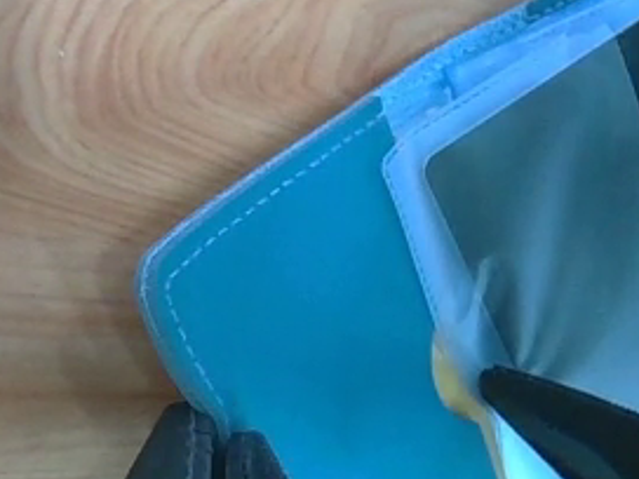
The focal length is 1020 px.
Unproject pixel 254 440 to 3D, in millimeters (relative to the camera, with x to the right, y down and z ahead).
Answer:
(-9, 27, 134)

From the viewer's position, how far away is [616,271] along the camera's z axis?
0.190 m

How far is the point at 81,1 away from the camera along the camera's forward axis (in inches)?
5.64

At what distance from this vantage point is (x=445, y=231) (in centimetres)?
17.5

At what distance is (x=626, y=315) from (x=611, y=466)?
52mm

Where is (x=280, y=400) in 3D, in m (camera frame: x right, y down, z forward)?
(-0.006, 0.025, 0.158)

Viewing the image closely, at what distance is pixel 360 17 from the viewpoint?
0.571 ft

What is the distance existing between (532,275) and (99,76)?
84 mm

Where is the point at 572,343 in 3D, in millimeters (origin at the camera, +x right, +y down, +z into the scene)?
(45, 19, 188)

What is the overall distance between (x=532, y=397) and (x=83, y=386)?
73 mm

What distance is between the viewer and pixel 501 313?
0.181m

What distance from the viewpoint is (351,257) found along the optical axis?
165 millimetres

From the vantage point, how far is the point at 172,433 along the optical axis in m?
0.136

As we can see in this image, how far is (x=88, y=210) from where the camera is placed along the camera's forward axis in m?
0.145

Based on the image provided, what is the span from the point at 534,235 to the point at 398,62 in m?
0.038

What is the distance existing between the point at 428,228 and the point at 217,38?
0.155 ft

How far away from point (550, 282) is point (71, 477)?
0.299ft

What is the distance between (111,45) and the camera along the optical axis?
14.7cm
